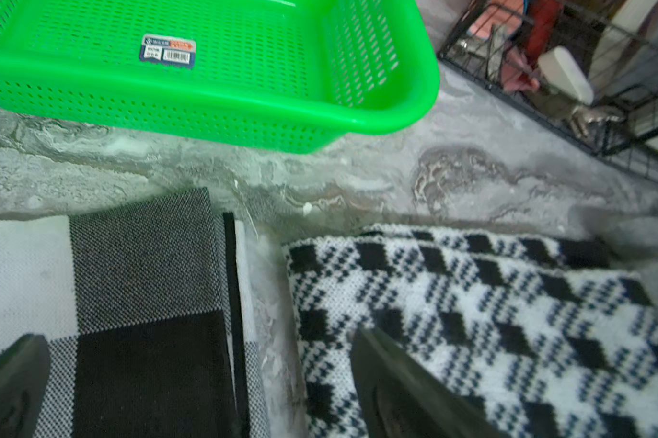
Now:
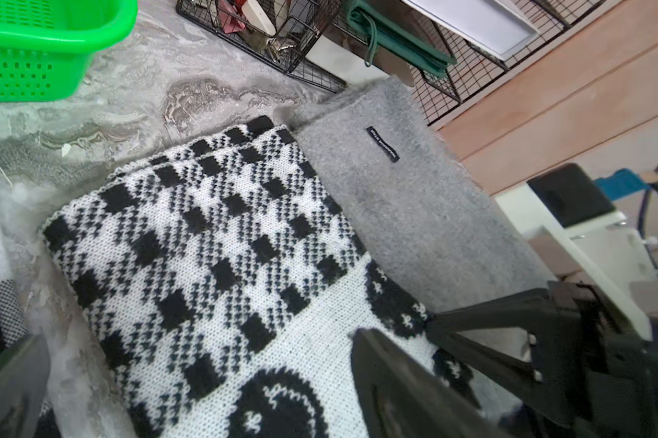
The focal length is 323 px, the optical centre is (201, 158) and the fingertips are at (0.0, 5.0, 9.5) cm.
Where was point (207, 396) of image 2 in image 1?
out of view
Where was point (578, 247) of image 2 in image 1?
out of view
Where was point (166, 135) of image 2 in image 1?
[413, 214]
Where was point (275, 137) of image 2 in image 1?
[615, 285]
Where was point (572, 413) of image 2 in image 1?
out of view
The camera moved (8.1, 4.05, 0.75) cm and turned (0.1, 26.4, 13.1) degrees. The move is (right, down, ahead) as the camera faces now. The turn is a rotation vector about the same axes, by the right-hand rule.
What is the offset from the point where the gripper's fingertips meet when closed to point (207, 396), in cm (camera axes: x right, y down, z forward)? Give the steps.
In image 1: out of view, so can't triangulate
Estimated depth ≈ 17.5 cm
Right of the camera ≈ 0.4 cm
Down from the camera ≈ 12.1 cm
From the fingertips = (right, down, depth) - fingertips = (0.4, 12.1, 17.5) - (0.0, 5.0, 9.5) = (0.4, 7.1, 8.0) cm
Would the fingertips close on that exact spot? no
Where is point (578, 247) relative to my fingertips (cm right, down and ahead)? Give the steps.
In image 1: out of view, so can't triangulate
Estimated depth ≈ 19.1 cm
Right of the camera ≈ 22.5 cm
Down from the camera ≈ 4.9 cm
From the fingertips = (right, down, depth) - fingertips = (22.5, 4.9, 19.1) - (0.0, 5.0, 9.5) = (22.5, -0.1, 9.6) cm
Would the fingertips close on that exact spot? no
